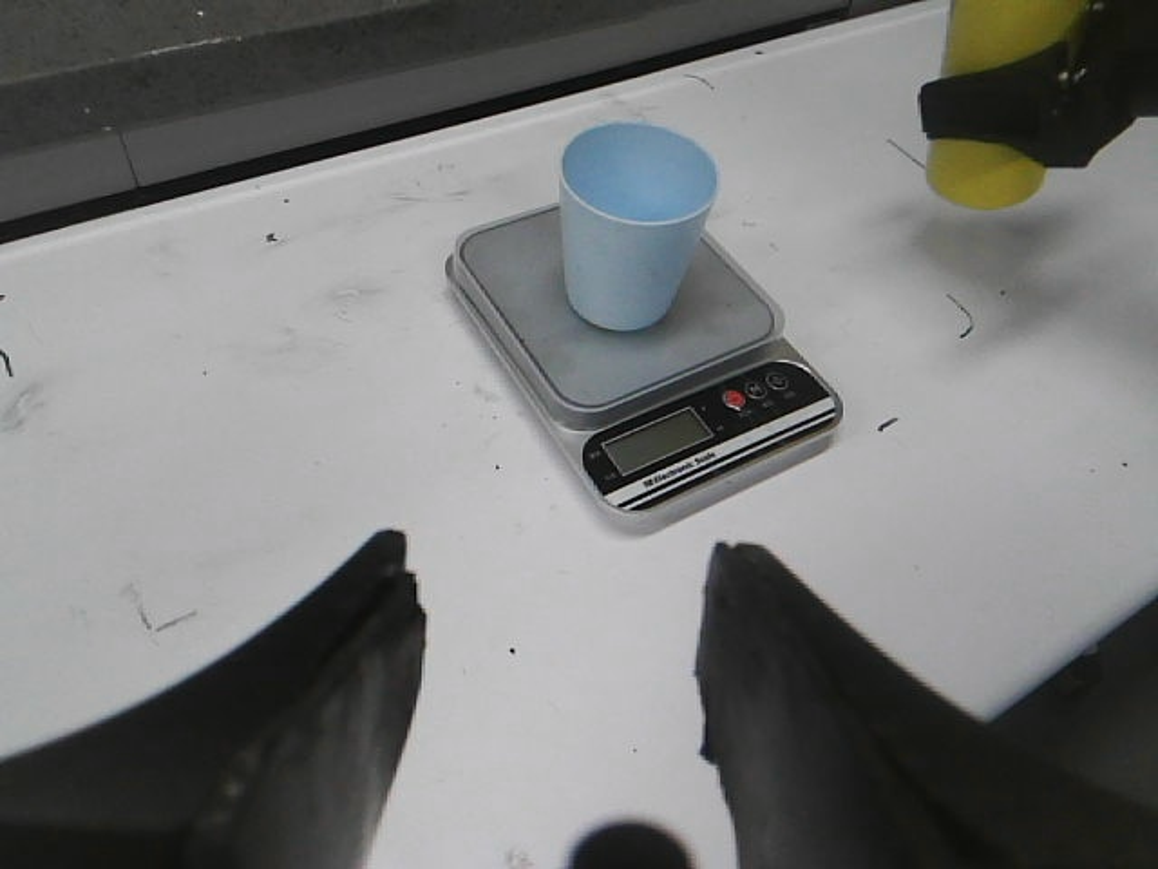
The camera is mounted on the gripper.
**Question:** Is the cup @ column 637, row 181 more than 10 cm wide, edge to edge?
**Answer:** Nope

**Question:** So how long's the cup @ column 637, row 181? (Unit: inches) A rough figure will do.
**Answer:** ~4 in

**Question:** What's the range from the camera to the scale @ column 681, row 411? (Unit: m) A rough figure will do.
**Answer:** ~0.45 m

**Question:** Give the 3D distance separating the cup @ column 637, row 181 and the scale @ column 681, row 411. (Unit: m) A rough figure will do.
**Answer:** ~0.12 m

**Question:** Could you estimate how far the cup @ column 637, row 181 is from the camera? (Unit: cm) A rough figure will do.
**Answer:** ~45 cm

